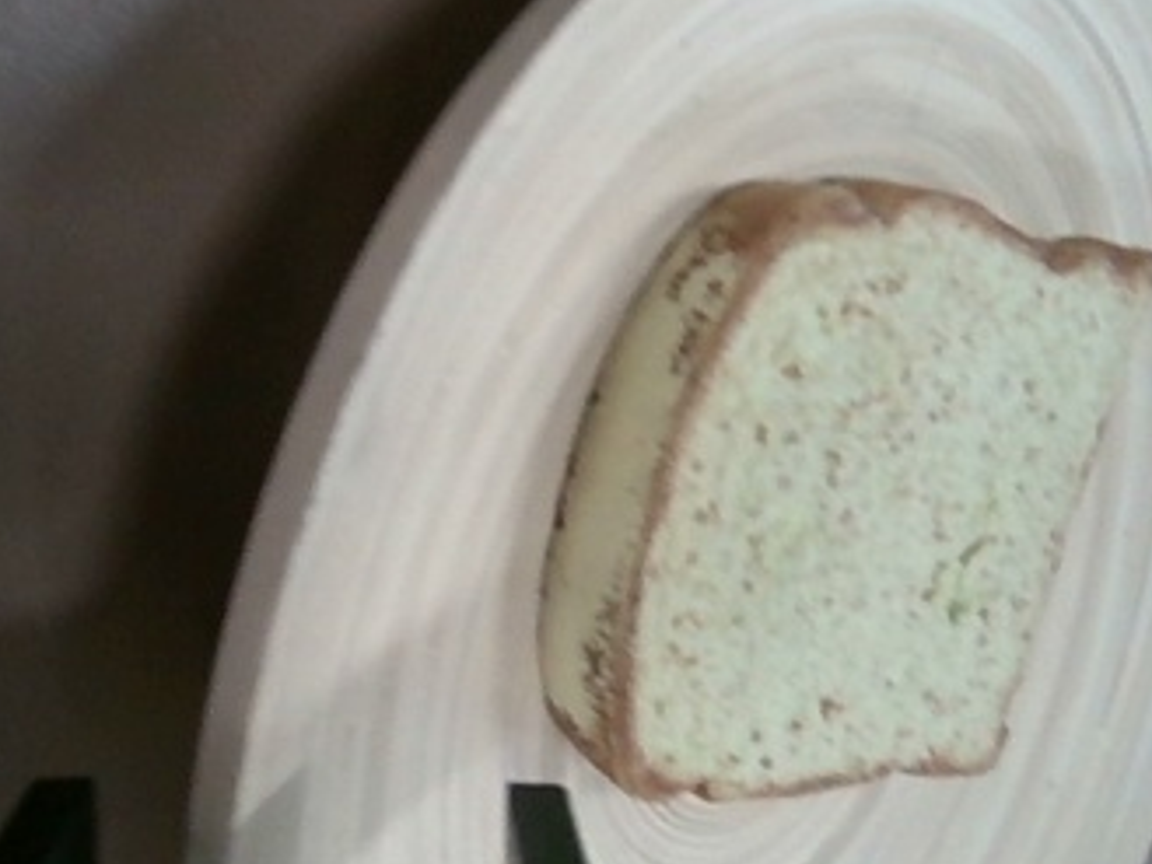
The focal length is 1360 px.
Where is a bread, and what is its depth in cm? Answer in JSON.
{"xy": [856, 386], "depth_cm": 22.8}
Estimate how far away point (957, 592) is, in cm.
26.7
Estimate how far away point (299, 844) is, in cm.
17.2
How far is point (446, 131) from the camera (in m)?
0.162
